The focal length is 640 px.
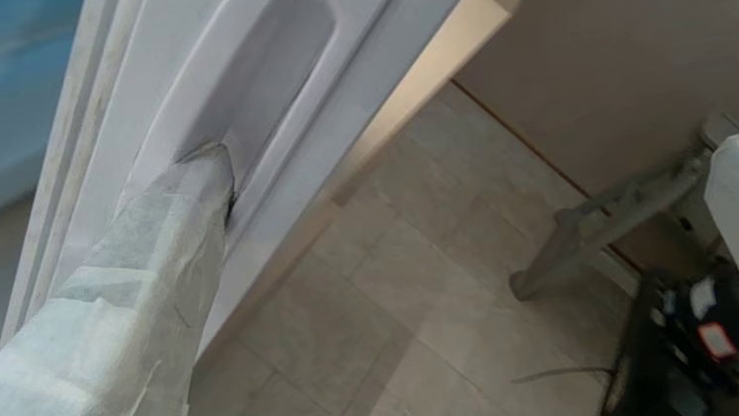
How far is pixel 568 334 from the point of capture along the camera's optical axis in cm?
215.2

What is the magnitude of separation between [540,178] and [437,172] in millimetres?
564

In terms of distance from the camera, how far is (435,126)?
233.5cm

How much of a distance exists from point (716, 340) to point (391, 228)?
133.3 centimetres

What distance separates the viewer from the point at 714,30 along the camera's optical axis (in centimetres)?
203.0

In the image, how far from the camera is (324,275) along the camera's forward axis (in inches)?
68.69

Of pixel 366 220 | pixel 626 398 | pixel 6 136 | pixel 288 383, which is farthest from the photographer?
pixel 366 220

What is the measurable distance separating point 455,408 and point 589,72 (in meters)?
1.31

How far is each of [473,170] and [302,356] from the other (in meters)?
1.05

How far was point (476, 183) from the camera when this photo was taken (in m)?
2.32

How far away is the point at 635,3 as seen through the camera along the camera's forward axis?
82.69 inches

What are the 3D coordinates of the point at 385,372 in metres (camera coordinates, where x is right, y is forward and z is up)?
(0.045, 1.692, -0.426)

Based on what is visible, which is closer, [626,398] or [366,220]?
[626,398]

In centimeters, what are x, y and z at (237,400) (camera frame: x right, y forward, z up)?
(-28.6, 145.1, -42.2)

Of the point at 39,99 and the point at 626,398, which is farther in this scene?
the point at 626,398

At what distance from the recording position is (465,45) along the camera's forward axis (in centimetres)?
77.8

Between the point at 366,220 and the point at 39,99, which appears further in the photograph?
the point at 366,220

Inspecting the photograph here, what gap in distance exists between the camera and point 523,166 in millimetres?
2529

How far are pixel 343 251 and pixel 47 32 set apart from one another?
4.692 feet

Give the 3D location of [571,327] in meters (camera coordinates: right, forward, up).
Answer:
(0.692, 2.176, -0.410)

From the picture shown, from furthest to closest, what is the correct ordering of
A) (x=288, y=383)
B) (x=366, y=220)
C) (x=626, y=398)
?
1. (x=366, y=220)
2. (x=288, y=383)
3. (x=626, y=398)

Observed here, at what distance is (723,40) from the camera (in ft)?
6.68

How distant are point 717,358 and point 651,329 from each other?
0.259 feet
